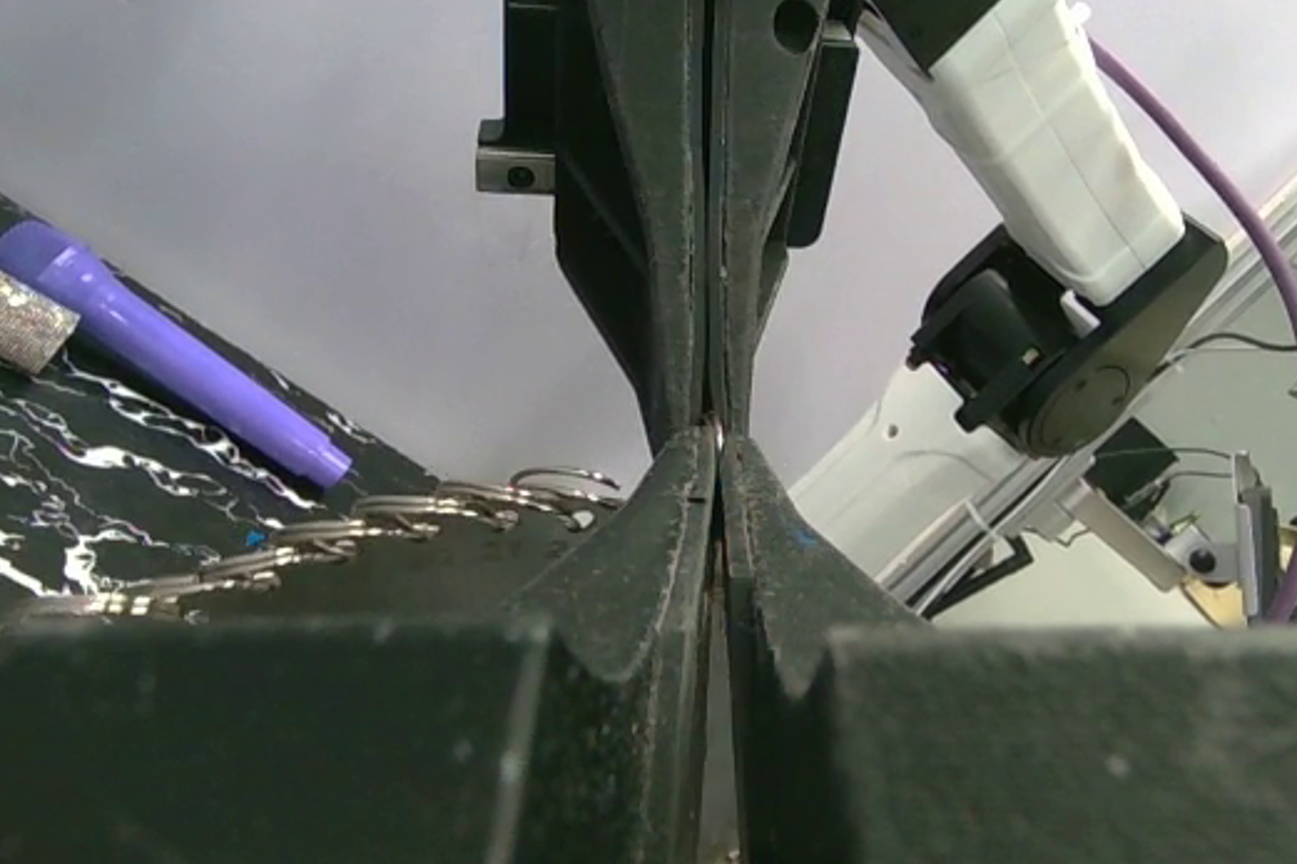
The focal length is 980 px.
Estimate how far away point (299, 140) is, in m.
0.672
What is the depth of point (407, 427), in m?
0.760
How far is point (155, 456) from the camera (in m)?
0.549
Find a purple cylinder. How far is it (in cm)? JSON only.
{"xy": [36, 252], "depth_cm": 54.5}
